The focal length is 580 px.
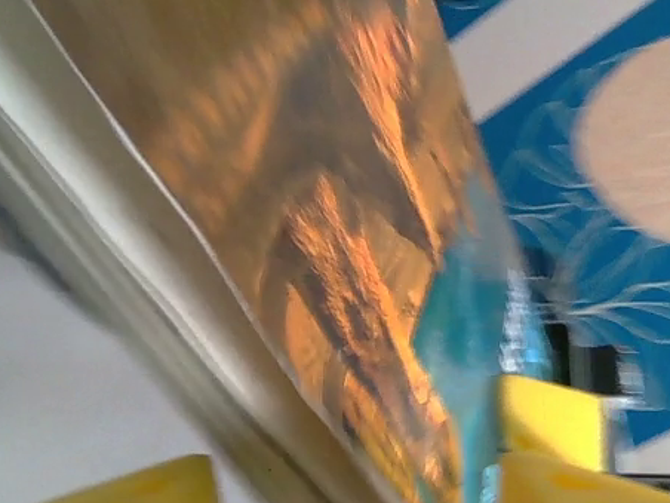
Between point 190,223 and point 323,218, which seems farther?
point 323,218

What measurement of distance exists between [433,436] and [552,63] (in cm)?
68.1

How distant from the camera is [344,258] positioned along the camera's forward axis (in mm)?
108

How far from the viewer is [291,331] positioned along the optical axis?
0.088m

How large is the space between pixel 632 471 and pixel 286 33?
664mm

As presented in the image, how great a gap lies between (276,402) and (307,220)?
3.2cm

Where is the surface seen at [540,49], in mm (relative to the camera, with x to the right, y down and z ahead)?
(251, -246, 707)

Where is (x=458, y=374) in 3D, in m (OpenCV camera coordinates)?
(0.031, 0.031, 0.146)

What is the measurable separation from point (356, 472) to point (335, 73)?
0.258 ft

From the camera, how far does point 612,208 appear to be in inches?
25.66

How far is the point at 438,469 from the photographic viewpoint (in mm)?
118

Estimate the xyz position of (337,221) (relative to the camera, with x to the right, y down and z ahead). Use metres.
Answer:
(0.000, -0.006, 0.110)

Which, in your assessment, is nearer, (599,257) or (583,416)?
(583,416)

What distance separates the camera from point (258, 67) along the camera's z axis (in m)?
0.100

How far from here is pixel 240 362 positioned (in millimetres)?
81

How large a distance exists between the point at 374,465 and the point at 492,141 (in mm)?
682

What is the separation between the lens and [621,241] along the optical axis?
2.113 ft

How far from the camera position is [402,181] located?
0.462 feet

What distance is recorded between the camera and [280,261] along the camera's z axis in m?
0.091

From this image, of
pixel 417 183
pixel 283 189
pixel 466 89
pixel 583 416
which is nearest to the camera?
pixel 283 189

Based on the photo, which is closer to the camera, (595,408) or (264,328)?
(264,328)

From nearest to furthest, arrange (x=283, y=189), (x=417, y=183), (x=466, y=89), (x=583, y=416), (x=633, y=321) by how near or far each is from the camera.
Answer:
(x=283, y=189), (x=417, y=183), (x=583, y=416), (x=633, y=321), (x=466, y=89)

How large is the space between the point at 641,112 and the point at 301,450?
68.5 centimetres
